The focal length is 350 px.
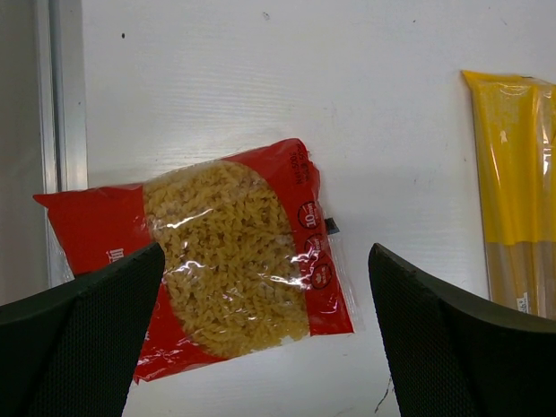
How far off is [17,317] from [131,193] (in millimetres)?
200

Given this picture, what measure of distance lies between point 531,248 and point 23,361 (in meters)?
0.352

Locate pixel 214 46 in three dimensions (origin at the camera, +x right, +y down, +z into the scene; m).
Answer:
(-0.054, -0.138, 0.298)

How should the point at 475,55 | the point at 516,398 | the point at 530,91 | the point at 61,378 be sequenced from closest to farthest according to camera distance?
the point at 516,398 → the point at 61,378 → the point at 530,91 → the point at 475,55

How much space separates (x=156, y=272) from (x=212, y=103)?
0.198 m

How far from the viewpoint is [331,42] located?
304mm

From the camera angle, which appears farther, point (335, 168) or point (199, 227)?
point (335, 168)

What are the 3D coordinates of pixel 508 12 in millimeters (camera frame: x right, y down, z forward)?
(205, -175, 311)

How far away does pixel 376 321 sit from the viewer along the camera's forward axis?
1.058ft

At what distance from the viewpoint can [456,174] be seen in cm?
31.8

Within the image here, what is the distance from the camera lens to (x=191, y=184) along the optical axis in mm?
269

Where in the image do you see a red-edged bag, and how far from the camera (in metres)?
[230, 251], 0.264 metres

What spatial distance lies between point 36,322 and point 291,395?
0.297 meters

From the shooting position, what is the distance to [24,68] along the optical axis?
1.017 feet

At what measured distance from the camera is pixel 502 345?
0.057 meters

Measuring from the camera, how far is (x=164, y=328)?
0.266m

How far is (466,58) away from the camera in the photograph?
0.311m

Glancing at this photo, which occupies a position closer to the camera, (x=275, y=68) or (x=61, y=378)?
(x=61, y=378)
